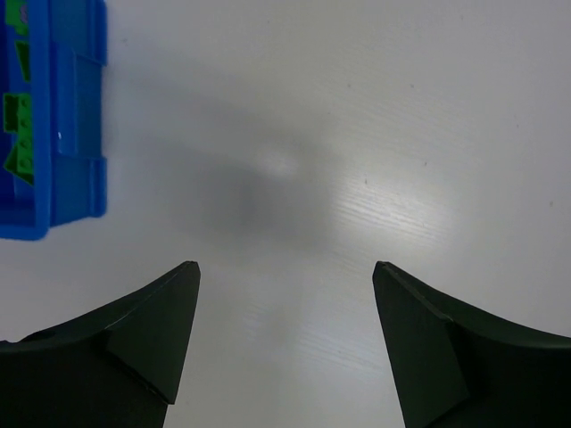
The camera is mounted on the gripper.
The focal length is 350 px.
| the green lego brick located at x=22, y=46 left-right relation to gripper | left |
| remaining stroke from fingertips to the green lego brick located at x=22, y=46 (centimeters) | 20.2 |
